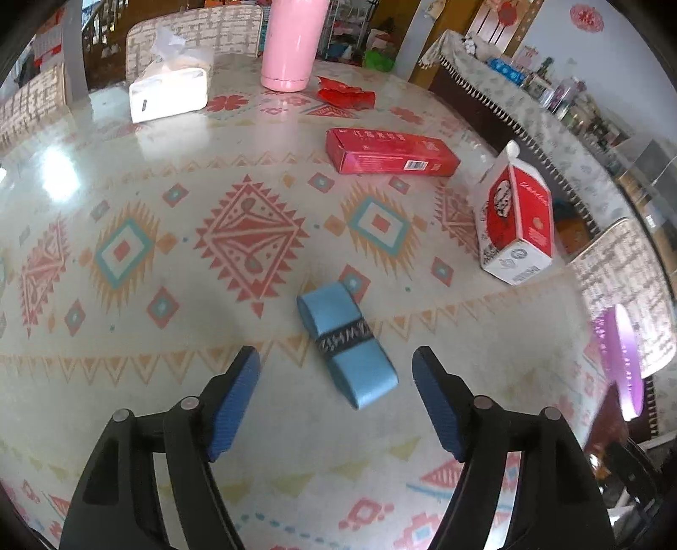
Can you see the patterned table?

yes

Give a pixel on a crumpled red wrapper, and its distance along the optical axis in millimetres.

347,95, 275 mm

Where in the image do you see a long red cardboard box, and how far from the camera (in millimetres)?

391,152, 203 mm

